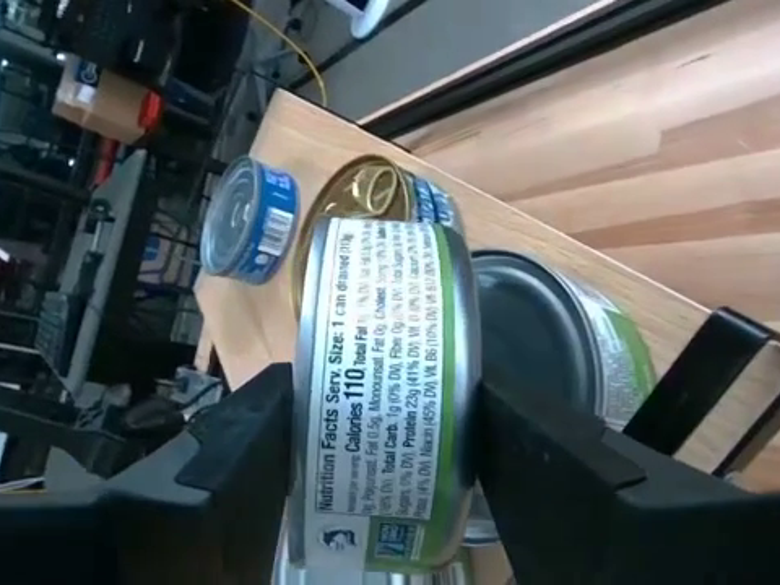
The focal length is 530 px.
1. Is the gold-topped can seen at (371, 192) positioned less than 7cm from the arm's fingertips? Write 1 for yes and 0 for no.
0
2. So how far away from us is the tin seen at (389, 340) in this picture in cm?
approximately 9.4cm
